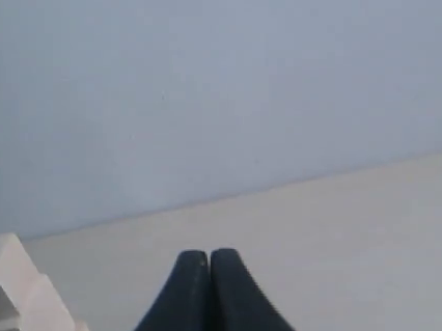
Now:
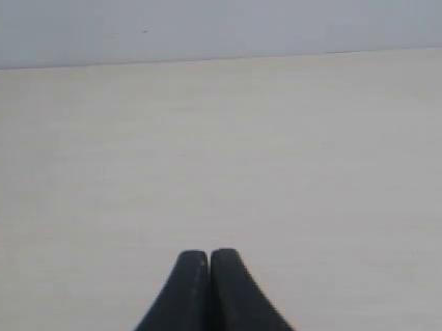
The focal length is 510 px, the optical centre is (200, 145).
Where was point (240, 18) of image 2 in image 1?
[354, 134]
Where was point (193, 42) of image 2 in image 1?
[310, 164]
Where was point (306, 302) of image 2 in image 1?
out of view
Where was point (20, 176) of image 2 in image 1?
out of view
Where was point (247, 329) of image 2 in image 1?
on the gripper
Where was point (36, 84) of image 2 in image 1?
[171, 234]
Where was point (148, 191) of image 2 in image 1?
out of view
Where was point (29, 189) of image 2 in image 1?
out of view
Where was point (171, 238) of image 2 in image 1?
out of view
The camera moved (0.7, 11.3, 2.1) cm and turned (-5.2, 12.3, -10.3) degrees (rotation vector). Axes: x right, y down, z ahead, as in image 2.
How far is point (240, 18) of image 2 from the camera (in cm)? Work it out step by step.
Same point in image 1: (354, 134)
Lens distortion: small
Corrected for the turn = (354, 134) rotated by (5.2, -12.3, 10.3) degrees = (245, 106)
Disparity in y = 106 - 18 = 88 px
Pixels from centre = 106 - 145 = -39 px
Depth = (focal length · move down - pixels from centre · move ahead) / disparity = (510 · 11.3 - (-39) · 2.1) / 88 = (5763 - (-81.9)) / 88 = 5844.9 / 88 = 66.4 cm
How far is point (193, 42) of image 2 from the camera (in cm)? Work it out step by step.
Same point in image 1: (310, 164)
Lens distortion: small
Corrected for the turn = (310, 164) rotated by (5.2, -12.3, 10.3) degrees = (198, 127)
Disparity in y = 127 - 42 = 85 px
Pixels from centre = 127 - 145 = -18 px
Depth = (focal length · move down - pixels from centre · move ahead) / disparity = (510 · 11.3 - (-18) · 2.1) / 85 = (5763 - (-37.8)) / 85 = 5800.8 / 85 = 68.2 cm
